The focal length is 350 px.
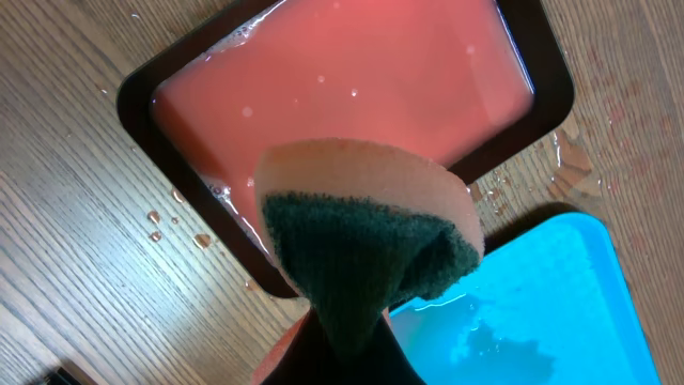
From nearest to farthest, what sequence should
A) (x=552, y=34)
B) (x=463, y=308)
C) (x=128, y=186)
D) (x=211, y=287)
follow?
1. (x=552, y=34)
2. (x=128, y=186)
3. (x=211, y=287)
4. (x=463, y=308)

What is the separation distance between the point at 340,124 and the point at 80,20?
7.43 inches

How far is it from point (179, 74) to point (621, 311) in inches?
18.24

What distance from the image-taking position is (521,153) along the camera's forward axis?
29.9cm

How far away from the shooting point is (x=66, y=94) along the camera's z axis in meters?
0.241

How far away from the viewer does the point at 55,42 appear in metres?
0.232

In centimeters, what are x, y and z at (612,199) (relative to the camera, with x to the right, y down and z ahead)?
(25.5, 0.6, 32.5)

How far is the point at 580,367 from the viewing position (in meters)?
0.373

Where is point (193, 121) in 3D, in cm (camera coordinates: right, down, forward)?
(-10.8, -5.2, 25.1)

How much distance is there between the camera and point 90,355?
0.968ft

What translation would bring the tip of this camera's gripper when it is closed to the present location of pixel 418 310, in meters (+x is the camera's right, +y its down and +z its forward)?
(0.071, 0.076, 0.230)

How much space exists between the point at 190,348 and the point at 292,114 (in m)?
0.224

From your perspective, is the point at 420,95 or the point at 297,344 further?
the point at 420,95

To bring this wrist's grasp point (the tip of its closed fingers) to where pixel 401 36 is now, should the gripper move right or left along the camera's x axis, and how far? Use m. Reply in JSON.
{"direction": "right", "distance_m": 0.044}

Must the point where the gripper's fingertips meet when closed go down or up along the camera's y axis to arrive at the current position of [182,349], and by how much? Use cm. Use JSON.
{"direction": "down", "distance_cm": 10.4}

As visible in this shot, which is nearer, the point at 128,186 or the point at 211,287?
the point at 128,186

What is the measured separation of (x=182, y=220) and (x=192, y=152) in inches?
2.28

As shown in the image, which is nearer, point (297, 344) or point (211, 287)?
point (297, 344)

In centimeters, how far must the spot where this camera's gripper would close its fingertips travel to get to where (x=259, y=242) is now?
19.9

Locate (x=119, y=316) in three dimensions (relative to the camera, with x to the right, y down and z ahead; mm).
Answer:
(-188, 103, 289)

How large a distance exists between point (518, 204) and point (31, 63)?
391mm

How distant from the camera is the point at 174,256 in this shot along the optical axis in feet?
0.925

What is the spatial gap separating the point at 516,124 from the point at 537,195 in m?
0.075

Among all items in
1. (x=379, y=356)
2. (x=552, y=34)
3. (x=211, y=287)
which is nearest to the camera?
(x=379, y=356)

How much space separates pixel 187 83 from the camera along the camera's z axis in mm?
243

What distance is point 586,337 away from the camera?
0.363 metres

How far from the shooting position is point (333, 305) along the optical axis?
7.2 centimetres
